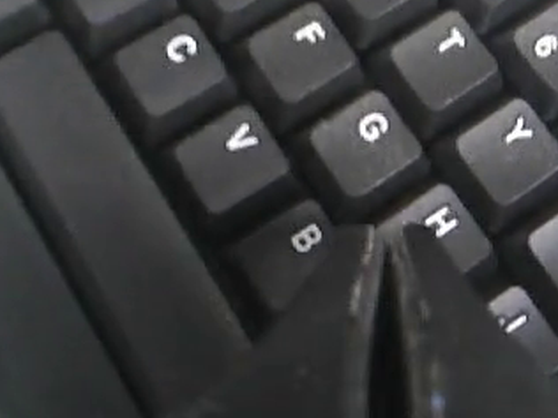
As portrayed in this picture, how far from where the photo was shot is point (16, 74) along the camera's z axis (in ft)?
0.473

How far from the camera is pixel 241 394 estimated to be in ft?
0.250

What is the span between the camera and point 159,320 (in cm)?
13.5

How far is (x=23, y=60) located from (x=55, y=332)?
4.3 cm

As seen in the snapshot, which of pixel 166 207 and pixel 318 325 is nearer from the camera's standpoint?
pixel 318 325

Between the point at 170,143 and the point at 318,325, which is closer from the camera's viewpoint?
the point at 318,325

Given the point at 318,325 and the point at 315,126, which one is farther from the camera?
the point at 315,126

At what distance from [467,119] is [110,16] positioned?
2.40 inches

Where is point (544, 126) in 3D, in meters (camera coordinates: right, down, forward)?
(0.043, -0.013, 0.136)

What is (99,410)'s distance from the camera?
0.136 m

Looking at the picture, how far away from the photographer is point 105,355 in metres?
0.137

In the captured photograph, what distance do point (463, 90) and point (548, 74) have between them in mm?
14

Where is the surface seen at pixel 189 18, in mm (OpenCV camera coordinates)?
(-15, -31, 144)

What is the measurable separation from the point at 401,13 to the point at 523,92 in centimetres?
2.4

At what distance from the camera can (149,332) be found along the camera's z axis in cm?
13.5

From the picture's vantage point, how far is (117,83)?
0.143 meters

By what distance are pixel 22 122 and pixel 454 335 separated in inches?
3.34

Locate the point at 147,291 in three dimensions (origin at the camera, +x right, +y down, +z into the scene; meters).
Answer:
(-0.019, 0.012, 0.136)

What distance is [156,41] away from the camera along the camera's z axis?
0.470 feet

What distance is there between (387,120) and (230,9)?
3.2cm

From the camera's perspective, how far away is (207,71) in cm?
14.1
